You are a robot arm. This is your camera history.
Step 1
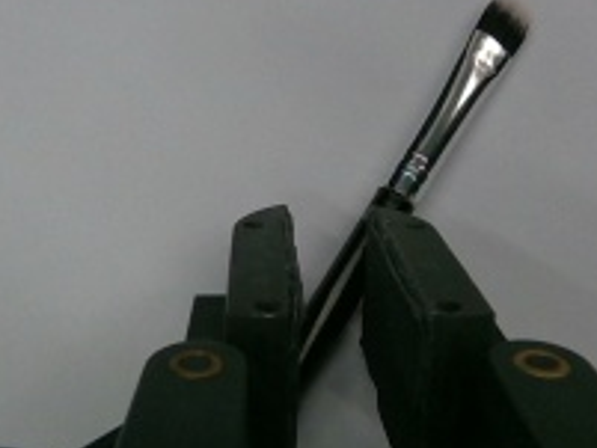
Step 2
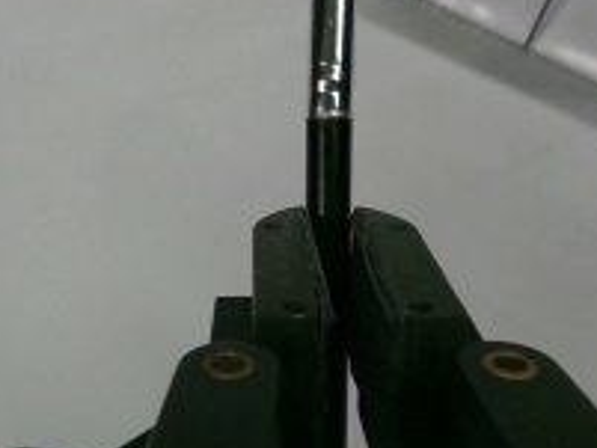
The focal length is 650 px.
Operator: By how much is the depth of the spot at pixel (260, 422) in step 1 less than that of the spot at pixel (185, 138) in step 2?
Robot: 5.7in
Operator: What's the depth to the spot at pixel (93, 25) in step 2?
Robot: 9.3in
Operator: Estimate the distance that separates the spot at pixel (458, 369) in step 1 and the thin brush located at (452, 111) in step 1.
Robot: 2.7in
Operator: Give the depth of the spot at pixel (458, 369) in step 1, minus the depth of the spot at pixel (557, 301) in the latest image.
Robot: -4.8in
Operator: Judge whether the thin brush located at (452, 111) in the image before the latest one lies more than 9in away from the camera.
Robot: no
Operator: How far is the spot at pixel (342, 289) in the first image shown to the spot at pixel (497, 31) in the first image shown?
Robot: 2.8in
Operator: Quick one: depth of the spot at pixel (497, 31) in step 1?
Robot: 5.3in
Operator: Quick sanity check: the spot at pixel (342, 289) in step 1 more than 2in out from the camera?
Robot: yes
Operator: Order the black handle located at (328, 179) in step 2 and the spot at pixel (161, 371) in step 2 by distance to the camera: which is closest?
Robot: the black handle located at (328, 179) in step 2
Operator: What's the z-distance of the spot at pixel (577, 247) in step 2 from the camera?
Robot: 7.9in
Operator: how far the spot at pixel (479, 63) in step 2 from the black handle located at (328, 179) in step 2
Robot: 5.7in
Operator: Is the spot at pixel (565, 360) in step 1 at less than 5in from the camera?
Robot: yes
